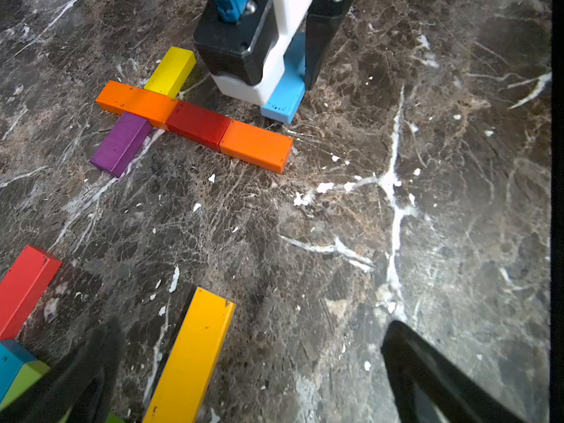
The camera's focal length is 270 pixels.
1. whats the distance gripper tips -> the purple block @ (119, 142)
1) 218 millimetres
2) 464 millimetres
1
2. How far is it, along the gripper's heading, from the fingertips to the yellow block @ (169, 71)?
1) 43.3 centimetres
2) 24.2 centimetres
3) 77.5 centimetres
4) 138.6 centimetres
2
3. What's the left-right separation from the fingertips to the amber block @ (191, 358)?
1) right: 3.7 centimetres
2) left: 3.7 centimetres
2
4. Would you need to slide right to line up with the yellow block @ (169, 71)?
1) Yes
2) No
2
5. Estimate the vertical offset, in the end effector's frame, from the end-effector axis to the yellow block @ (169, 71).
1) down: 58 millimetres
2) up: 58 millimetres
2
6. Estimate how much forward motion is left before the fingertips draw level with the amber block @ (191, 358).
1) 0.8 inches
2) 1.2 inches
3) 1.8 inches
3
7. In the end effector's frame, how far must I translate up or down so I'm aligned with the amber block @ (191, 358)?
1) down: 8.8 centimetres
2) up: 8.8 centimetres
1
